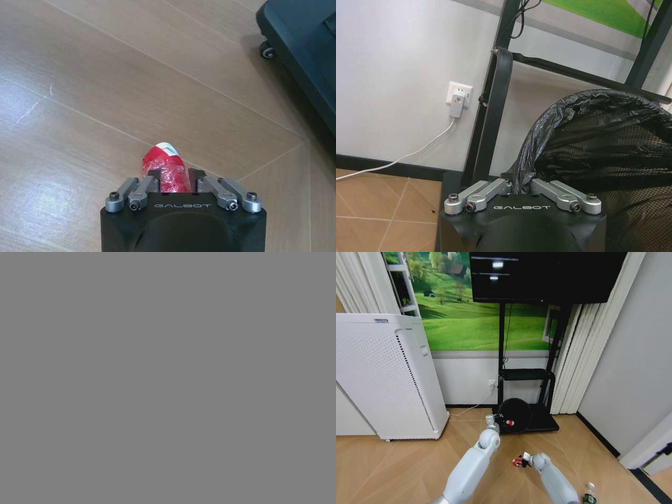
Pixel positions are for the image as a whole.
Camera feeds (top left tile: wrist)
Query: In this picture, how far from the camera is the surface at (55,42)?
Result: 28.8 centimetres.
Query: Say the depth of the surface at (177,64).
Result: Somewhere near 34.5 centimetres.
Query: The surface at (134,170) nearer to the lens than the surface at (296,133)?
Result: Yes
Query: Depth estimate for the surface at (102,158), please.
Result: It's roughly 25.3 centimetres from the lens.
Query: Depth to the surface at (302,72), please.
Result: 32.7 centimetres, roughly.
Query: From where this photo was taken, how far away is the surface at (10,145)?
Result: Its depth is about 22.7 centimetres.
